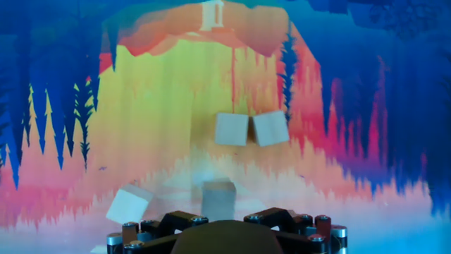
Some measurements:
Operator: Can you tell how far the block at (134,197) is from the camera, in centimetres?
Robot: 33.9
Operator: Would a ruler show the block at (134,197) as wider than 2.5 cm?
Robot: Yes
